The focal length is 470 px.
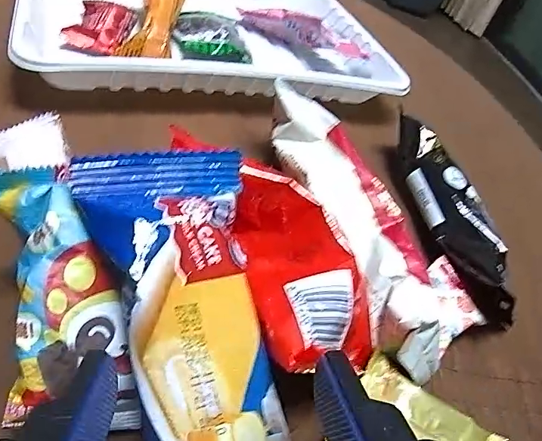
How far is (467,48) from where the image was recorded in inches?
97.83

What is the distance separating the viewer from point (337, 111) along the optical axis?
0.38 metres

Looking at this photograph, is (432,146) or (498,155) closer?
(432,146)

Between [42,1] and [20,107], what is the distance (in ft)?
0.44

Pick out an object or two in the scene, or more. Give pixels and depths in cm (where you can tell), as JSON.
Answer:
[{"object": "black packet", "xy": [453, 213], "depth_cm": 27.7}, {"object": "red packet", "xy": [298, 266]}, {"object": "white tray", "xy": [48, 9], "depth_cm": 33.7}, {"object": "white-red packet", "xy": [351, 213]}, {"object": "cartoon packet", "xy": [63, 304]}, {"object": "blue cake packet", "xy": [207, 357]}]

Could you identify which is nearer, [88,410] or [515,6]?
[88,410]

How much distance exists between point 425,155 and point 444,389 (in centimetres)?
15.4

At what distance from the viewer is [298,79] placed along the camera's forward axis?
32.4cm

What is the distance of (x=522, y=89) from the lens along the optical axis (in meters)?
2.46

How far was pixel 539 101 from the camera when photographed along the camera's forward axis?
2.48m

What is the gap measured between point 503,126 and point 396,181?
27.3 centimetres

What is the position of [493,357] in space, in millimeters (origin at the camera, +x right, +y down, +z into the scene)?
(147, 86, 272)

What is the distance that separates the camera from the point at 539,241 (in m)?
0.38

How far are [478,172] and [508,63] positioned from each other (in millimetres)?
2837

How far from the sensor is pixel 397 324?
206 millimetres

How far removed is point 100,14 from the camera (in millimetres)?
326

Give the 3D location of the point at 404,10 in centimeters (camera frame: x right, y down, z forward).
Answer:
(80.4, -122.0, 248.1)

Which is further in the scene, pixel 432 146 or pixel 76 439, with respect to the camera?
pixel 432 146
